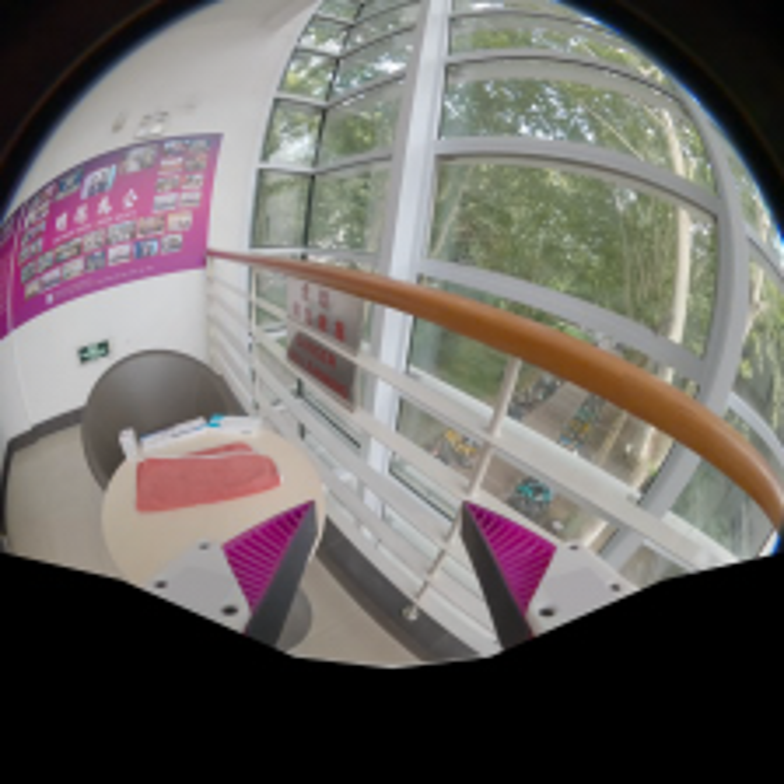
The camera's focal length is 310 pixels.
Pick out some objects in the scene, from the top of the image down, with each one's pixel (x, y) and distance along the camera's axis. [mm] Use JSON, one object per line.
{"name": "red and white sign", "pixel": [337, 316], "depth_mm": 767}
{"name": "white toothpaste tube", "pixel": [229, 425], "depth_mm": 793}
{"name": "red cloth", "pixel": [162, 484], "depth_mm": 539}

